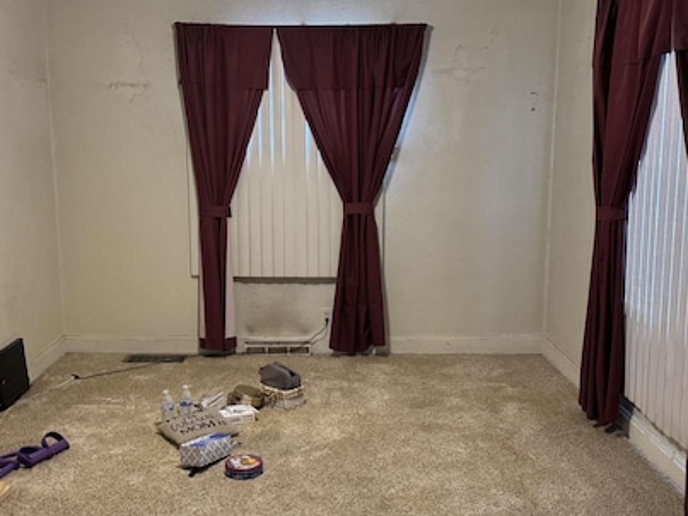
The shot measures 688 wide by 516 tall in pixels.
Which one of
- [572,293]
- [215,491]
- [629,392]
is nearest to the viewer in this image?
[215,491]

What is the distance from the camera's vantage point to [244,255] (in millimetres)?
4654

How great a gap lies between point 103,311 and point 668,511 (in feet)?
11.7

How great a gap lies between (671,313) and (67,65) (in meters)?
3.80

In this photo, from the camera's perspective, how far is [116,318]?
478 centimetres

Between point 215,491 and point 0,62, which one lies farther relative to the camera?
point 0,62

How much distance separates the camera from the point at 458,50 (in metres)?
4.56

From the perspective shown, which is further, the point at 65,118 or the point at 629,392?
the point at 65,118

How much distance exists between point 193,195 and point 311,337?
48.5 inches

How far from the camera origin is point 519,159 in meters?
4.67

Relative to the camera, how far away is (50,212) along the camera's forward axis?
454cm

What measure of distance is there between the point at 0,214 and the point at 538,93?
3.35 meters

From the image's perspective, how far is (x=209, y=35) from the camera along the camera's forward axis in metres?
4.42

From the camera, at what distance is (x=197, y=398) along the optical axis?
3936 mm

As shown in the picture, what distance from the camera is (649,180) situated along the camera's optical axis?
3.16 m

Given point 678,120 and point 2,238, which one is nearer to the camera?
point 678,120

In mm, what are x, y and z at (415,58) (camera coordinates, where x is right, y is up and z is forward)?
(446, 1249, 4469)

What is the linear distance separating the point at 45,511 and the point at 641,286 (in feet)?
8.89

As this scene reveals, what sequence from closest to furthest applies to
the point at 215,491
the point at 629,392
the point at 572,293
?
the point at 215,491, the point at 629,392, the point at 572,293

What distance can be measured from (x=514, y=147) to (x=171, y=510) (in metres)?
3.14

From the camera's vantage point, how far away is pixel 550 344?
184 inches

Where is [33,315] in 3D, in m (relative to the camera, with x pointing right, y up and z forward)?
(-1.92, -0.35, 4.26)

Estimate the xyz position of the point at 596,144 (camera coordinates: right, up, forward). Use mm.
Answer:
(1275, 574, 3644)
